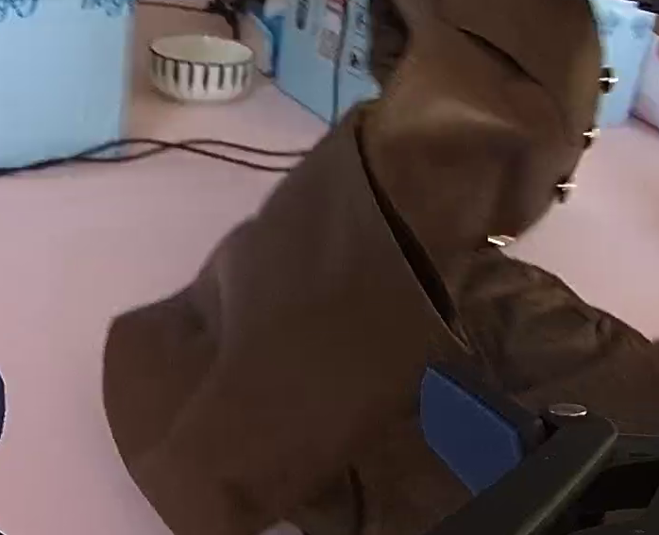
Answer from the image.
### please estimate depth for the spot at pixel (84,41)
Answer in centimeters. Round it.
Approximately 48 cm.

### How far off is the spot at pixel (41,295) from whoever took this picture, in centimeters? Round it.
Approximately 38 cm.

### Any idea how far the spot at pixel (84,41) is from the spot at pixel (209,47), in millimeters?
Approximately 253 mm.

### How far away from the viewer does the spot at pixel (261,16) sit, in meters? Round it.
Approximately 0.87 m.

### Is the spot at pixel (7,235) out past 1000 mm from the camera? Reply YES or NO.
NO.

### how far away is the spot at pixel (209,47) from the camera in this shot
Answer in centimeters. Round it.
Approximately 72 cm.

